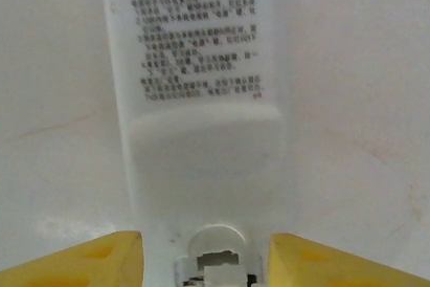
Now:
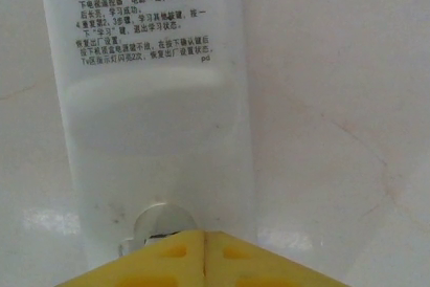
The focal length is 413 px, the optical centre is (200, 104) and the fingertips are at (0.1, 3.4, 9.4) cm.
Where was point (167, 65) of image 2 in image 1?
[223, 101]
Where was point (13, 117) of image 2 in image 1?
[71, 143]
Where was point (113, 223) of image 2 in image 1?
[169, 242]
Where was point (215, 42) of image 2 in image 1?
[265, 81]
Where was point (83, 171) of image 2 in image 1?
[141, 195]
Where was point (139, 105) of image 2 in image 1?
[196, 136]
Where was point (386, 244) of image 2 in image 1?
[411, 260]
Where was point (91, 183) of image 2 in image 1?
[148, 207]
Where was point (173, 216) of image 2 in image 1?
[225, 236]
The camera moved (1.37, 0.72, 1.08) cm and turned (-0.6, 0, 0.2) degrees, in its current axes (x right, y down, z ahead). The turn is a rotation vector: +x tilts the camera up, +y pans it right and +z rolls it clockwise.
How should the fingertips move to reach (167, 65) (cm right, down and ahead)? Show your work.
Same point in image 1: (223, 101)
Lens distortion: small
Corrected for the turn = (223, 101) rotated by (0.6, 0, -0.2) degrees = (223, 97)
Shift in x = 223 − 167 = 56 px
Pixels from centre = 223 − 200 = 23 px
Depth = (focal length × move right − pixels from centre × move ahead) / shift = (413 × 1.37 − 23 × 1.08) / 56 = (565.81 − 24.84) / 56 = 540.97 / 56 = 9.7 cm
Right of the camera = (x − centre x) × depth / focal length = (167 − 200) × 9.7 / 413 = -0.8 cm
Down from the camera = (y − centre y) × depth / focal length = (65 − 104) × 9.7 / 413 = -0.9 cm
From the fingertips = (right, down, depth) − fingertips = (-0.8, -0.9, 9.7) − (0.1, 3.4, 9.4) = (-0.9, -4.3, 0.3) cm
Between the fingers? no
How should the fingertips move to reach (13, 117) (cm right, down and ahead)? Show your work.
Same point in image 1: (71, 143)
Lens distortion: small
Corrected for the turn = (71, 143) rotated by (0.6, 0, -0.2) degrees = (71, 139)
Shift in x = 71 − 13 = 58 px
Pixels from centre = 71 − 200 = -129 px
Depth = (focal length × move right − pixels from centre × move ahead) / shift = (413 × 1.37 − (-129) × 1.08) / 58 = (565.81 − (-139.32)) / 58 = 705.13 / 58 = 12.2 cm
Right of the camera = (x − centre x) × depth / focal length = (13 − 200) × 12.2 / 413 = -5.5 cm
Down from the camera = (y − centre y) × depth / focal length = (117 − 104) × 12.2 / 413 = 0.4 cm
From the fingertips = (right, down, depth) − fingertips = (-5.5, 0.4, 12.2) − (0.1, 3.4, 9.4) = (-5.6, -3.0, 2.8) cm
Between the fingers? no
